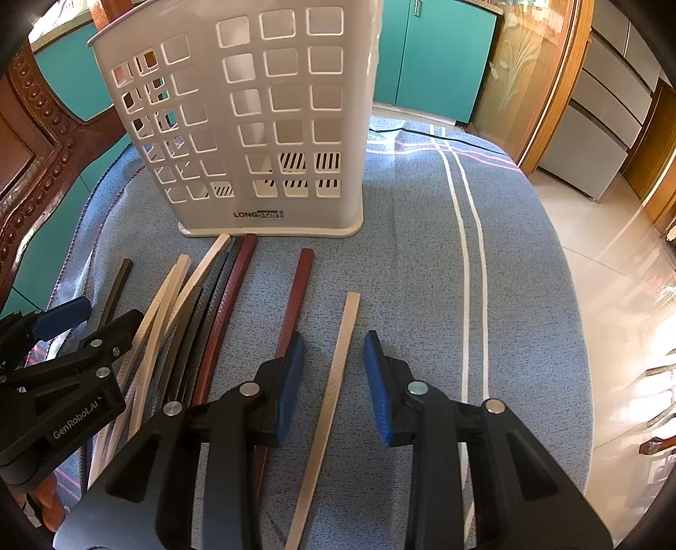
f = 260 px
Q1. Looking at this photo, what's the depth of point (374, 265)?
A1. about 15.9 cm

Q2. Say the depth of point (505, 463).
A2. about 4.3 cm

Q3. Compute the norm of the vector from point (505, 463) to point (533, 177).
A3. about 157.1 cm

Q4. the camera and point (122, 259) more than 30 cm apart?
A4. no

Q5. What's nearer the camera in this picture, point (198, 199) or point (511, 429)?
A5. point (511, 429)

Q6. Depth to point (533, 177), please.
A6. about 104.6 cm

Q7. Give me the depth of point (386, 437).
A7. about 6.6 cm

